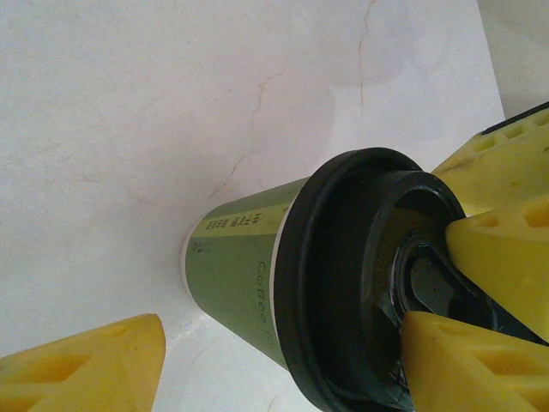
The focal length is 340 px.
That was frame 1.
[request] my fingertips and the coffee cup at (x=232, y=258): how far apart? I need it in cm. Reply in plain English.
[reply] About 3.6 centimetres straight-line.
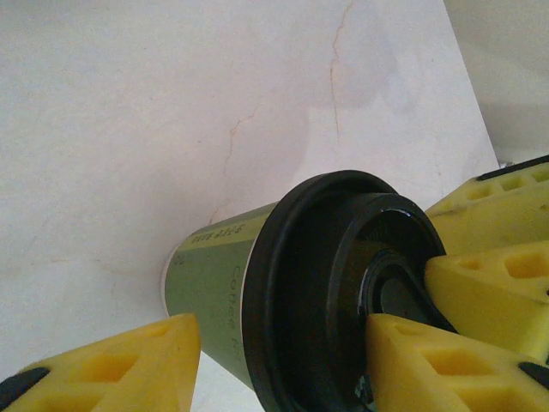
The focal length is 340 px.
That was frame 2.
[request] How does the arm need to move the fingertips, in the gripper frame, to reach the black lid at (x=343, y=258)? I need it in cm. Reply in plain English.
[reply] Shift 1.6 centimetres to the right, 2.3 centimetres up and 0.2 centimetres forward.
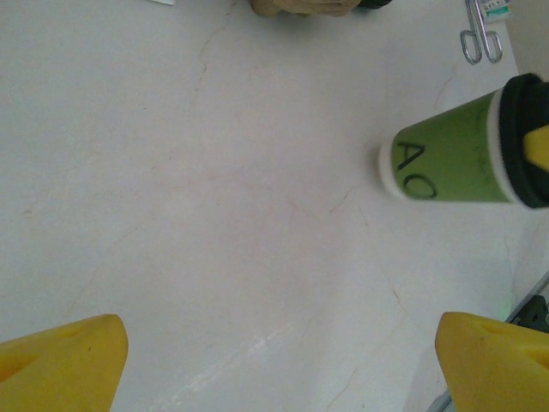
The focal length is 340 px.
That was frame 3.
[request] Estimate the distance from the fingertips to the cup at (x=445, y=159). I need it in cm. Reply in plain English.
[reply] 20.1 centimetres away.
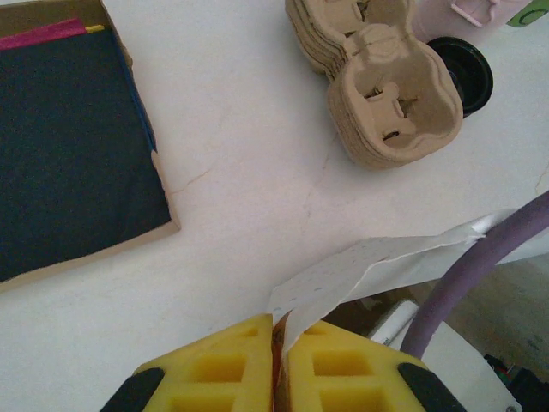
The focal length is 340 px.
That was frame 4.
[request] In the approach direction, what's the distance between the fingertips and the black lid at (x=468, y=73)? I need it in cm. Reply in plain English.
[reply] That'd be 33.4 centimetres.
